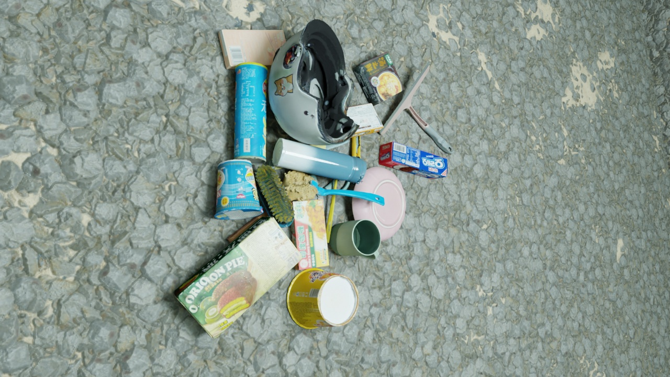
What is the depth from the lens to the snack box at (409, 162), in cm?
130.9
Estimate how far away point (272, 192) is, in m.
1.012
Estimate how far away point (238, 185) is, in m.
0.944
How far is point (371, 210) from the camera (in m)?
1.198
